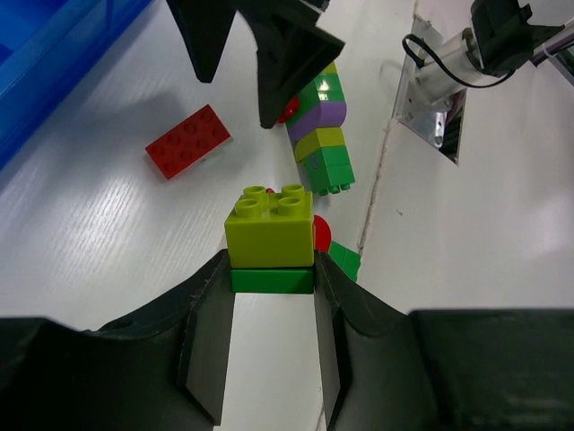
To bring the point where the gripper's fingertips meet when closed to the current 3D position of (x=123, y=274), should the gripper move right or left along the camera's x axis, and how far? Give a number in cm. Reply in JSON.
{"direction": "left", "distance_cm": 12.2}

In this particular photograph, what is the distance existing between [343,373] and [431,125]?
1.610ft

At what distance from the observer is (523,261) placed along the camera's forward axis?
53.7 centimetres

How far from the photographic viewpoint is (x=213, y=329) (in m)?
0.10

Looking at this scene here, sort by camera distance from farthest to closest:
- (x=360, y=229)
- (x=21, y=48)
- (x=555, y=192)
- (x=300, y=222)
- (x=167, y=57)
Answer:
(x=555, y=192) > (x=360, y=229) > (x=167, y=57) > (x=21, y=48) > (x=300, y=222)

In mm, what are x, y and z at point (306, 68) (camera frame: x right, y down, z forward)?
(11, -99, 236)

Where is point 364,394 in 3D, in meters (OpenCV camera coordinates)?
(0.013, 0.030, 0.059)

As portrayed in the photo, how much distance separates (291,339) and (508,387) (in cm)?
31.6

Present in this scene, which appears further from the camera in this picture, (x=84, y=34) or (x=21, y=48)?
(x=84, y=34)

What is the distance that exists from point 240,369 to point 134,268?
123mm

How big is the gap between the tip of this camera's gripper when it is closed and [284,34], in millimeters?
128

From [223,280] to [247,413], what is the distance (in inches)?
8.98

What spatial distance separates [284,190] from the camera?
142mm

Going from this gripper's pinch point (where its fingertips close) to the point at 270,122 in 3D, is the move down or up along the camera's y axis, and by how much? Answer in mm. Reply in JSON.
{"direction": "up", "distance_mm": 87}

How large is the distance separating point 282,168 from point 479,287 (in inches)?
12.57

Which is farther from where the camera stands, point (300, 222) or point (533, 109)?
point (533, 109)

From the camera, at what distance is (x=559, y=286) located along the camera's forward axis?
57.5 centimetres

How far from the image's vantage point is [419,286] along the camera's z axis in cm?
41.6

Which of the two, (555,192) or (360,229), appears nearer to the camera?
(360,229)

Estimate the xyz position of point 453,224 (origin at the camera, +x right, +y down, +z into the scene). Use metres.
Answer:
(0.220, 0.012, 0.471)

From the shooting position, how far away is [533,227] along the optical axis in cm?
57.3

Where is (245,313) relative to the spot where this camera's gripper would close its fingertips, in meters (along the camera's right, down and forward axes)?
(-0.033, 0.068, 0.162)

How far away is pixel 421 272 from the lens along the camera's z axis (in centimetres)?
42.4

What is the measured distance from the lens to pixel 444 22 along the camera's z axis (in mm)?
573

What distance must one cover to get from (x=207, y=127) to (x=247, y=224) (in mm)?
183

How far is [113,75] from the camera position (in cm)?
29.6

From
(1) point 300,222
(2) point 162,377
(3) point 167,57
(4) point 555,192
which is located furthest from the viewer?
(4) point 555,192
